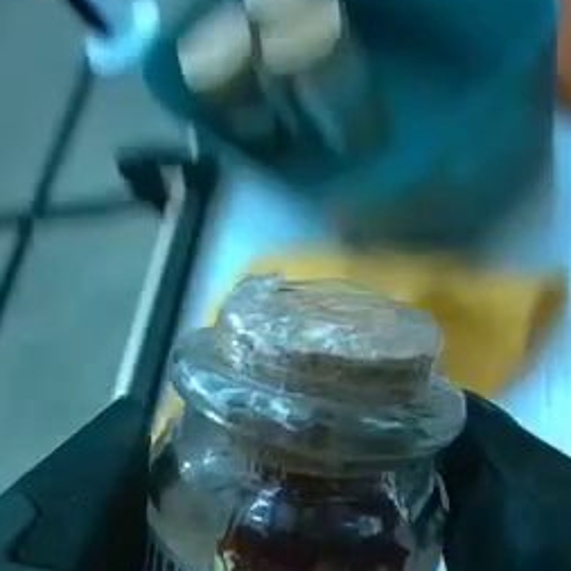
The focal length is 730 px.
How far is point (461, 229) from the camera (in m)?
0.458
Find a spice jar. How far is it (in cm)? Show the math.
Position in the image: (312, 55)
Edge pixels: (288, 12), (356, 155)
Span in pixels = √((356 - 288)² + (155 - 12)²) = 158 px
Actual span ≈ 11.6 cm
Depth = focal length × actual span / span in pixels = 730 × 11.6 / 158 = 53.6 cm
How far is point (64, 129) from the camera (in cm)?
250.0
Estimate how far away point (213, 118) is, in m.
0.569
